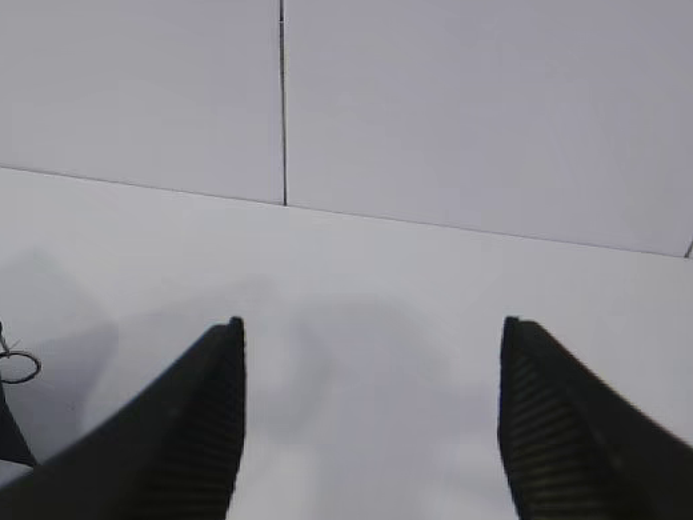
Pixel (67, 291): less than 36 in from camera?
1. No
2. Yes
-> 2.
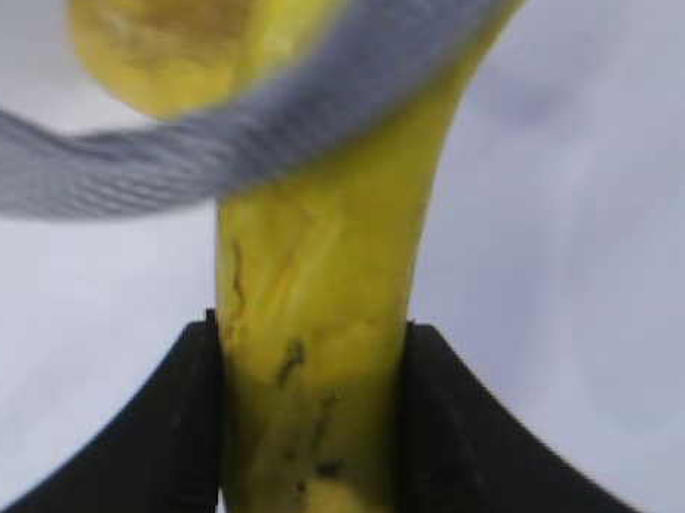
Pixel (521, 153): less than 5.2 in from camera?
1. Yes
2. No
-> 2.
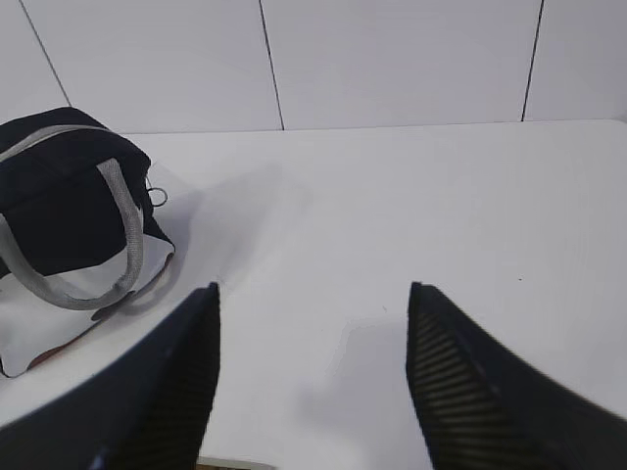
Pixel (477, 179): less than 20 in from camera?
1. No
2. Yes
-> 1.
